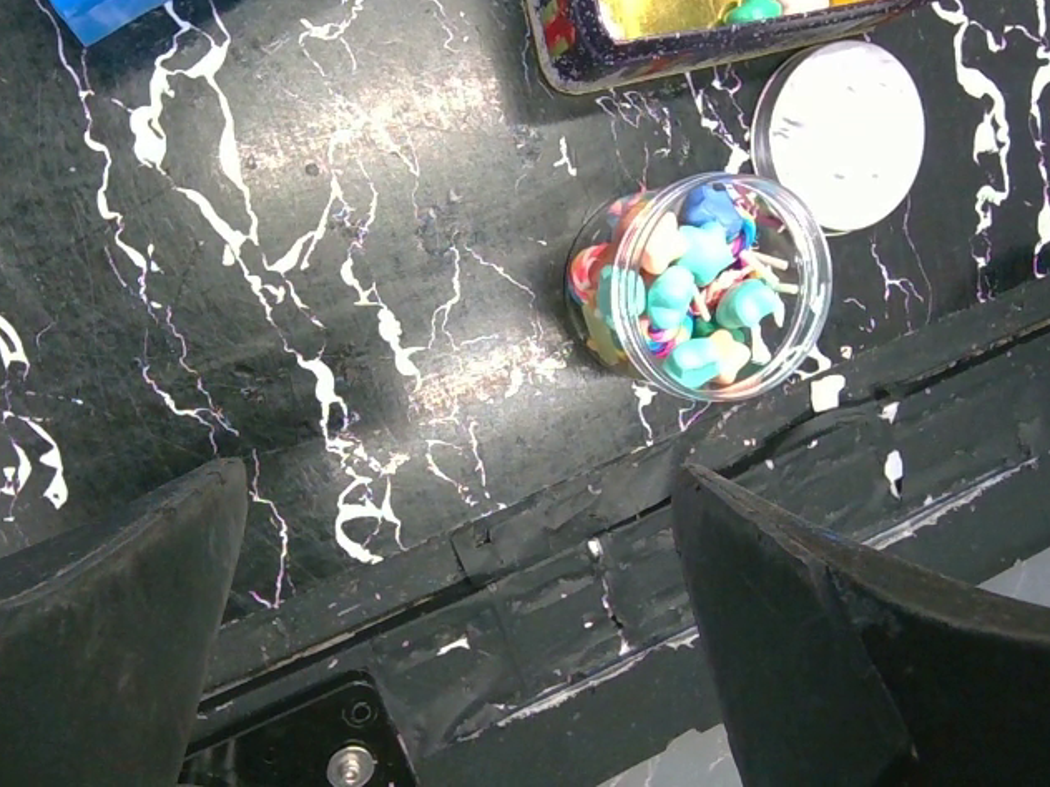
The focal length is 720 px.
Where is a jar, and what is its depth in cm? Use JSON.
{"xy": [721, 347], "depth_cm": 28.1}
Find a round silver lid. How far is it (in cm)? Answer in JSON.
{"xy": [839, 115], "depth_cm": 31.5}
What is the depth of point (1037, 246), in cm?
36.7
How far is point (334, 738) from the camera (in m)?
0.306
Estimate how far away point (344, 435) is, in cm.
29.0
